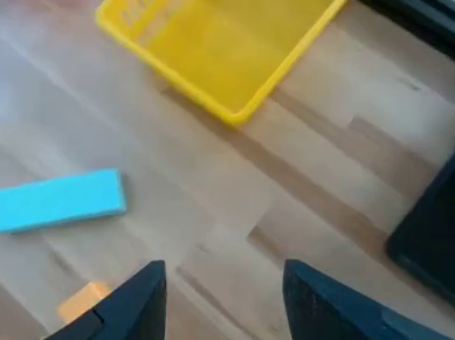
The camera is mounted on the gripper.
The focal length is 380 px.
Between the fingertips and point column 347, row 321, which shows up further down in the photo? Point column 347, row 321
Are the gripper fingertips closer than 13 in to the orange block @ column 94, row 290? Yes
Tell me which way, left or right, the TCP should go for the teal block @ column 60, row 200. left
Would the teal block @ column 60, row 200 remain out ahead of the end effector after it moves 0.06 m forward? Yes
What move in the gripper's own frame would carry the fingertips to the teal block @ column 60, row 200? Left 4.0 in / down 1.0 in / forward 5.7 in
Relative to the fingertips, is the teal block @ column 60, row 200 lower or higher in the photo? Higher
